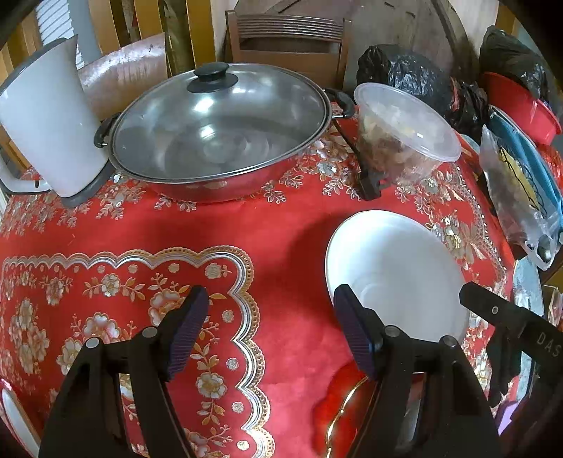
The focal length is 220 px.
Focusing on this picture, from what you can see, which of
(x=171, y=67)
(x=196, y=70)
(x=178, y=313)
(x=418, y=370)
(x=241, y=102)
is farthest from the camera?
(x=171, y=67)

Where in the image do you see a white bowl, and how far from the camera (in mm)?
[393,267], 196 mm

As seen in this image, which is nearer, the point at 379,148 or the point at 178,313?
the point at 178,313

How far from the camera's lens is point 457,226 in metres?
0.239

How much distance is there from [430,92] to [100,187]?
0.775m

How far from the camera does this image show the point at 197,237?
0.727ft

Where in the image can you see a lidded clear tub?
(401, 130)

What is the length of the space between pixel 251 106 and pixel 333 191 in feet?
0.548

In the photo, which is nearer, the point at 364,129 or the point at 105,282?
the point at 105,282

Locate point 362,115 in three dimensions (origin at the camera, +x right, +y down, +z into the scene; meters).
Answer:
(0.118, -0.149, 0.235)

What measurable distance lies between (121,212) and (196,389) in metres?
0.224

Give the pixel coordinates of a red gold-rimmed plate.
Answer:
(337, 404)

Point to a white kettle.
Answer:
(46,130)

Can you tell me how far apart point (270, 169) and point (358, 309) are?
13.0cm

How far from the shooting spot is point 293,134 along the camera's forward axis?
243 millimetres

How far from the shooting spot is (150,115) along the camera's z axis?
24.4 centimetres

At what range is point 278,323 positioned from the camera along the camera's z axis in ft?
0.604

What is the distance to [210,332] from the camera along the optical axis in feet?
0.583

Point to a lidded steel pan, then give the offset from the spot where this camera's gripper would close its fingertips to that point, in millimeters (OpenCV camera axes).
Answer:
[218, 130], offset (-79, -188, 169)

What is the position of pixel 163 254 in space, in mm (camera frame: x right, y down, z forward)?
(-114, 25, 211)

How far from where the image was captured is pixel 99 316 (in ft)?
0.563

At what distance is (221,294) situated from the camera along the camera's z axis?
0.640 ft
